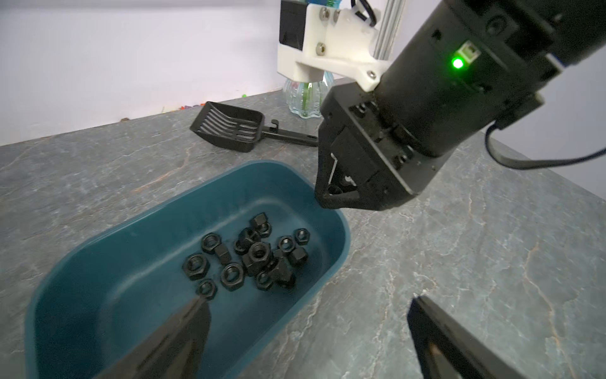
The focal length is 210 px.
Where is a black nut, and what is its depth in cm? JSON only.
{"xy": [196, 265], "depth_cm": 24.3}
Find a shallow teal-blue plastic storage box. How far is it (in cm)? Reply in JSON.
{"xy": [118, 285], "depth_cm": 21.8}
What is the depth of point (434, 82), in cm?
8.8
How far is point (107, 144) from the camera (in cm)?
36.3
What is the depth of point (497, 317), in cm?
24.1
